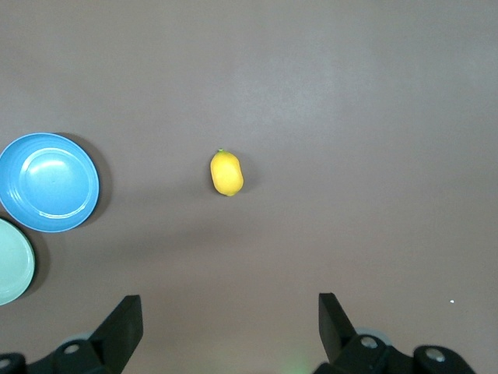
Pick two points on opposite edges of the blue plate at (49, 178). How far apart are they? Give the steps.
True span ≈ 19.7 cm
Edges: (49, 133), (49, 231)
Span in the image = 231 - 133 = 98 px
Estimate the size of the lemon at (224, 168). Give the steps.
True span ≈ 9.3 cm
Edges: (220, 149), (232, 196)
Span in the image = √((232 - 220)² + (196 - 149)²) = 49 px
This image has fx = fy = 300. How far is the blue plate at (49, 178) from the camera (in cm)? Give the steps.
Distance from the camera = focal length · true span / span in the image = 300 · 19.7 / 98 = 60.3 cm
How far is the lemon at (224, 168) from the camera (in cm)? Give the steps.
Distance from the camera = focal length · true span / span in the image = 300 · 9.3 / 49 = 56.9 cm
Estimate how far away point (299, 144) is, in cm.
61.2
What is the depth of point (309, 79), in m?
0.590
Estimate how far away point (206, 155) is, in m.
0.610
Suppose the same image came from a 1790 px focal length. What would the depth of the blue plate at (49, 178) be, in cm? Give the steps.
Distance from the camera = focal length · true span / span in the image = 1790 · 19.7 / 98 = 359.8 cm
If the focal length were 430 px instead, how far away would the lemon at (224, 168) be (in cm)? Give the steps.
Distance from the camera = focal length · true span / span in the image = 430 · 9.3 / 49 = 81.6 cm
